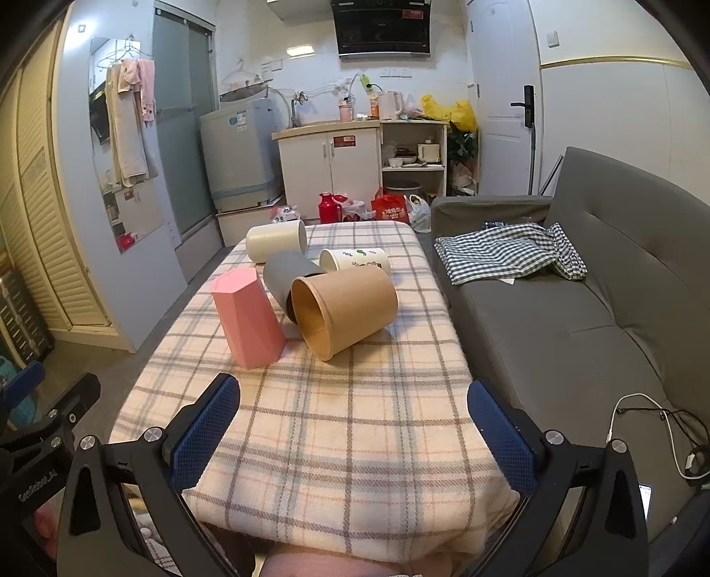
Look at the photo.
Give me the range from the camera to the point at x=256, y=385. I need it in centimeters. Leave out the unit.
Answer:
26.3
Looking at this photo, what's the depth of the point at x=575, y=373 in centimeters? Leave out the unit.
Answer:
43.8
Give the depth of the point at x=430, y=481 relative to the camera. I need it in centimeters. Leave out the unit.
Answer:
16.9
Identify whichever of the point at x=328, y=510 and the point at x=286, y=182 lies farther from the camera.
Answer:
point at x=286, y=182
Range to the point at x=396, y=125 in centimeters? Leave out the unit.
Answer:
176.1
